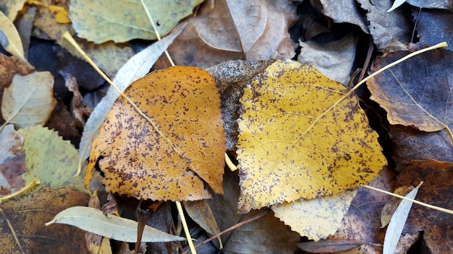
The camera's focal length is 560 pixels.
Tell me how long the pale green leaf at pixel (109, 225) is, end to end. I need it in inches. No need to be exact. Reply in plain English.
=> 2 inches or so.
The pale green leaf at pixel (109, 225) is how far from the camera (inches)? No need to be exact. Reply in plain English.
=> 9 inches from the camera.
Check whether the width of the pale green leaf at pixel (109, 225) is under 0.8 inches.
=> yes
